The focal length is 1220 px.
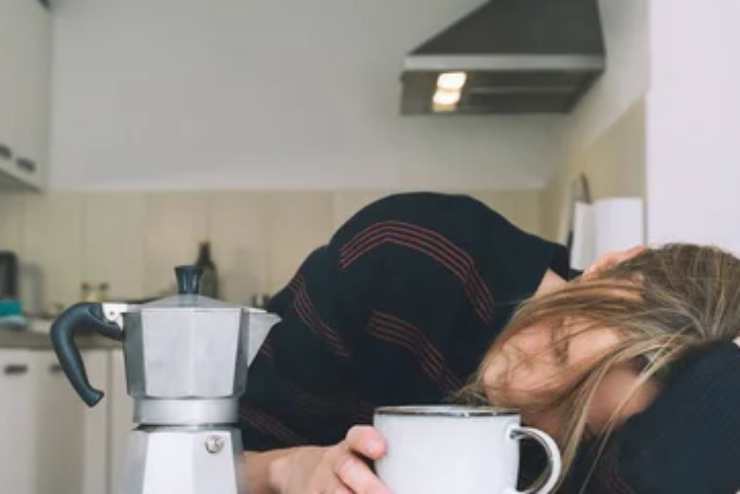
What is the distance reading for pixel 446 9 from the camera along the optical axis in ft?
12.5

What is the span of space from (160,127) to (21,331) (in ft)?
3.29

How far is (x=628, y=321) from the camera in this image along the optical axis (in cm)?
89

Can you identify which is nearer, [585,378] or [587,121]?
[585,378]

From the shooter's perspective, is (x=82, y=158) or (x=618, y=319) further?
(x=82, y=158)

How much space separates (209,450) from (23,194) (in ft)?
10.1

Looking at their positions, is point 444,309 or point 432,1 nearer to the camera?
point 444,309

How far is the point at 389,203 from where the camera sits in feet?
3.61

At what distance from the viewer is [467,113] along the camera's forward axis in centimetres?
349

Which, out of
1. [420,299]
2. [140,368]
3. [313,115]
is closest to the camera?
[140,368]

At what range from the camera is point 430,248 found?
1.08 m

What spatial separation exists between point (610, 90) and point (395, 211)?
165 centimetres

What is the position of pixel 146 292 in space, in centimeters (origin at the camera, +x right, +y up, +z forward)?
(-69, -14, 375)

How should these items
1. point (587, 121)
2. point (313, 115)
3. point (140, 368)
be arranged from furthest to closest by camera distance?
point (313, 115), point (587, 121), point (140, 368)

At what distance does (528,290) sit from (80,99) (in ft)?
9.54

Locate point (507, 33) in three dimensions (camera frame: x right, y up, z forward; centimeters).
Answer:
(32, 49, 282)

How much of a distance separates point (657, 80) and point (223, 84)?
1962 millimetres

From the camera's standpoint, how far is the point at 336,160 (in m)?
3.77

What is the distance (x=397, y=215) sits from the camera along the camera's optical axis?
3.57 ft

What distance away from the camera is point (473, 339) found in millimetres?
1125

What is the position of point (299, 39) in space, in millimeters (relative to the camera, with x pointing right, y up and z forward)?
(-219, 643, 3796)

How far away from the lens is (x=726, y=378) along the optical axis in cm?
85

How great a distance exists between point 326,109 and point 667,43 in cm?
181
